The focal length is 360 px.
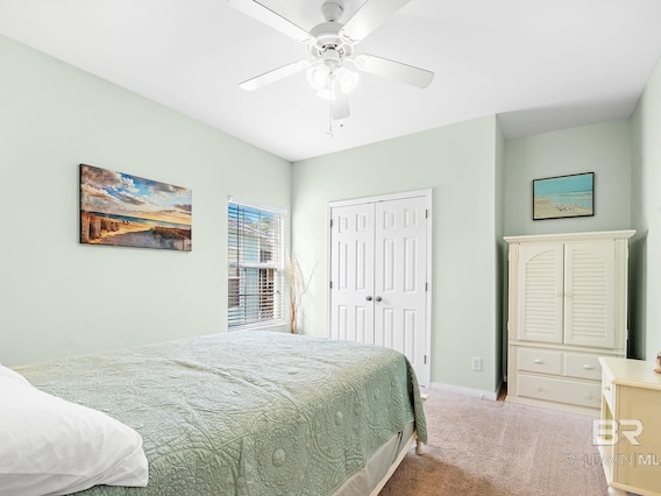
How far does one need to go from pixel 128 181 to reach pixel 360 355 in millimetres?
2252

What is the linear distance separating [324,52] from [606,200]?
3.09m

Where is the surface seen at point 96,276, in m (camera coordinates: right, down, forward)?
(-1.72, 0.21, 2.65)

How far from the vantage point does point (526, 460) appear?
2.18 meters

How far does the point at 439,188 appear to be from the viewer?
11.8 ft

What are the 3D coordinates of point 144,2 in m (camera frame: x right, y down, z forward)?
(-1.01, -1.33, 1.96)

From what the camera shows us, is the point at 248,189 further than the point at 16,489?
Yes

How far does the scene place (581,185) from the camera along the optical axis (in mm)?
3455

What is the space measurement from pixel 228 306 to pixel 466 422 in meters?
2.47

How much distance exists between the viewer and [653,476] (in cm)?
170

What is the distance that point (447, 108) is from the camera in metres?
3.17

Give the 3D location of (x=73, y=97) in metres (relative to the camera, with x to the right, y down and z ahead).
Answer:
(-1.80, -1.06, 2.54)

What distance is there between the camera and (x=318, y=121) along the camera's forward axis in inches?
136

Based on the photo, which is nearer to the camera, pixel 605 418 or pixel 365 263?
pixel 605 418

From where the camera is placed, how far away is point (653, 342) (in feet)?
8.28

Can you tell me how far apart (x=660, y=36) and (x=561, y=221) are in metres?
1.77

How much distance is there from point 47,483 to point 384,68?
85.3 inches

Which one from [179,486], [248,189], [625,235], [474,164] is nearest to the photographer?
[179,486]

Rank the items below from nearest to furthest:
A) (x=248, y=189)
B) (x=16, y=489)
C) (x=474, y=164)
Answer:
(x=16, y=489) → (x=474, y=164) → (x=248, y=189)

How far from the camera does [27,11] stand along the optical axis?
6.66 ft

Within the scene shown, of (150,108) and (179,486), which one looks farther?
(150,108)

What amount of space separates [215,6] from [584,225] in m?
3.62

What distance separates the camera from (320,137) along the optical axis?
3872 millimetres
